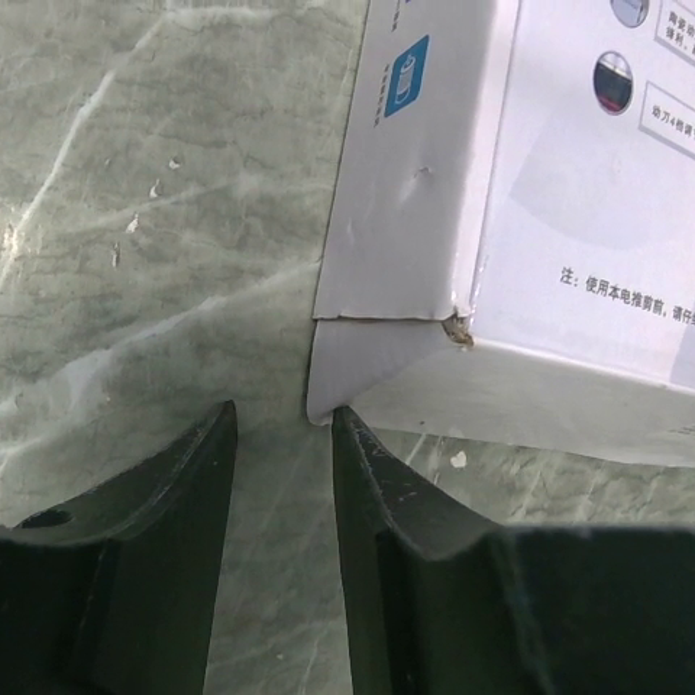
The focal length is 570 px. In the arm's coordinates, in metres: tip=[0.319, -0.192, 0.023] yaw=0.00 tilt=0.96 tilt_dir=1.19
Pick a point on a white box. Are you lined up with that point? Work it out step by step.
White box: pixel (546, 274)
Going straight down, the gripper lands at: (266, 413)
Error right in the image ~ 0.036 m
Error up in the image ~ 0.035 m
Image right, in the arm's axes = (cos(yaw), sin(yaw)) = (cos(0.00), sin(0.00)) = (1.000, 0.000)
Image up, in the arm's axes = (-sin(yaw), cos(yaw)) = (0.000, 1.000)
Move = error right * image right + error up * image up = 0.036 * (1.000, 0.000) + 0.035 * (0.000, 1.000) = (0.036, 0.035) m
New position = tip + move = (0.319, -0.192) + (0.036, 0.035) = (0.355, -0.157) m
Length of the move = sqrt(0.036**2 + 0.035**2) = 0.050 m
Lined up (within 0.02 m)? 0.050 >= 0.02, so no
